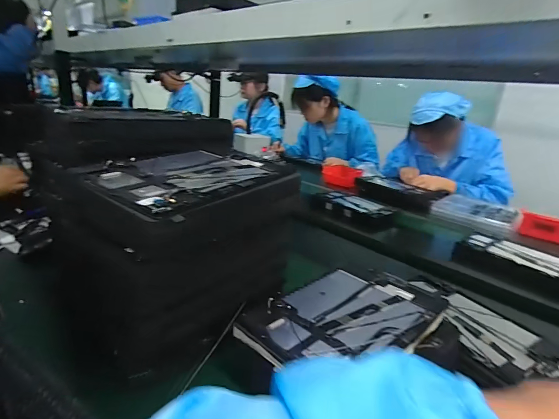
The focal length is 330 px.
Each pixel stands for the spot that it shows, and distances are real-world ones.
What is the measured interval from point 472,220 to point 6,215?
122.5 centimetres

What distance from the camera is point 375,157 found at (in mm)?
1698

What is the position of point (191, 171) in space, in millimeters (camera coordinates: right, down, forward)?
(-108, -46, 398)

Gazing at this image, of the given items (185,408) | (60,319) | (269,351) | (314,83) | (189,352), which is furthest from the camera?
(314,83)

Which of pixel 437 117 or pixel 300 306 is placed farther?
pixel 437 117

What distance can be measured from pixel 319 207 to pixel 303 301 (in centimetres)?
65.6

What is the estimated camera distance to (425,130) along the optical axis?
1279 mm

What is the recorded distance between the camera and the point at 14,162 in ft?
2.974

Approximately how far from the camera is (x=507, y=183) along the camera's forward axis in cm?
125.6

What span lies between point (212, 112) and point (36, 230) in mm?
1194

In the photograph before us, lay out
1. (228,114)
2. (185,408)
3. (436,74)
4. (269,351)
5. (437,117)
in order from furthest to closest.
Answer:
(228,114)
(437,117)
(436,74)
(269,351)
(185,408)

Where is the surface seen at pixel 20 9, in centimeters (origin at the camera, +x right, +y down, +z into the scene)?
(-128.4, -99.3, 158.4)

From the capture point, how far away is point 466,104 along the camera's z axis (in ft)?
4.101

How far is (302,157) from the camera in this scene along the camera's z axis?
5.957 ft

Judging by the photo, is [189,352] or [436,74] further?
[436,74]

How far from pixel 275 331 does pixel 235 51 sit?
111.2 centimetres

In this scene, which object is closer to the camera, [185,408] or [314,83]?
[185,408]

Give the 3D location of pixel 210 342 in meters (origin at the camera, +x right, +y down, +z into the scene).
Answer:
(-0.084, 0.162, 0.400)

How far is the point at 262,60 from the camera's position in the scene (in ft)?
3.946

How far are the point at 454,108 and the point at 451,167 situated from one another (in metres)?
0.249

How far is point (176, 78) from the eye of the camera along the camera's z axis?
244.1 cm

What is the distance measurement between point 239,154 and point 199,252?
0.165 m

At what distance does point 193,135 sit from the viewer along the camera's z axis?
0.514m
